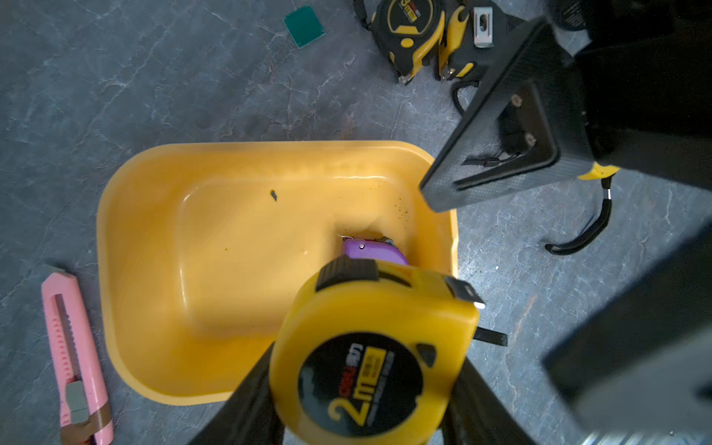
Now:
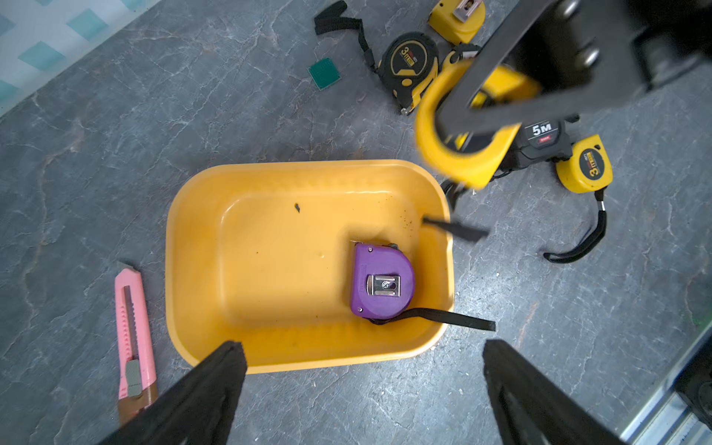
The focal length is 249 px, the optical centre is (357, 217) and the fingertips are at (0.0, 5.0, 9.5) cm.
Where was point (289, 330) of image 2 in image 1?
[267, 339]
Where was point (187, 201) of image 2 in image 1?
[125, 188]
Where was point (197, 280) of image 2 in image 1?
[148, 286]
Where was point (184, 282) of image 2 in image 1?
[128, 289]
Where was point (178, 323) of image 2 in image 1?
[120, 340]
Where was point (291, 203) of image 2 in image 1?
[266, 189]
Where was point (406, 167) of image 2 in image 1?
[404, 150]
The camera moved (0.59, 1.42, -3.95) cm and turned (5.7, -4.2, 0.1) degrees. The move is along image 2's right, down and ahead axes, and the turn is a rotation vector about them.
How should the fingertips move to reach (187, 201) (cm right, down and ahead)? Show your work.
Match in image 1: (125, 188)
Lens distortion: small
With the camera's turn undone = (125, 188) rotated by (-5.7, 4.2, -0.1) degrees = (158, 214)
Parallax in x = 158 - 187 = -29 px
Pixels from centre = 158 - 357 = -199 px
Depth = (focal length · move right - pixels from centre · move ahead) / parallax = (249 · 0.59 - (-199) · (-3.95)) / (-29) = (146.91 - 786.05) / (-29) = -639.14 / (-29) = 22.0 cm
Right of the camera = (x - centre x) · depth / focal length = (187 - 357) · 22.0 / 249 = -15.0 cm
Down from the camera = (y - centre y) · depth / focal length = (201 - 217) · 22.0 / 249 = -1.4 cm
Offset = (right, down, depth) - fingertips = (-15.0, -1.4, 22.0) - (0.0, 5.0, 9.5) = (-15.0, -6.4, 12.5) cm
Would closing now pinch that exact spot? no
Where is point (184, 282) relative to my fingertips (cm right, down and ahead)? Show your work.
Match in image 1: (128, 289)
Lens distortion: small
With the camera's turn undone = (128, 289) rotated by (-5.7, 4.2, -0.1) degrees = (153, 312)
Parallax in x = 153 - 184 = -31 px
Pixels from centre = 153 - 357 = -204 px
Depth = (focal length · move right - pixels from centre · move ahead) / parallax = (249 · 0.59 - (-204) · (-3.95)) / (-31) = (146.91 - 805.8) / (-31) = -658.89 / (-31) = 21.3 cm
Right of the camera ≈ -14.8 cm
Down from the camera ≈ 5.2 cm
Offset = (right, down, depth) - fingertips = (-14.8, 5.2, 21.3) - (0.0, 5.0, 9.5) = (-14.8, 0.2, 11.8) cm
Would closing now pinch that exact spot? no
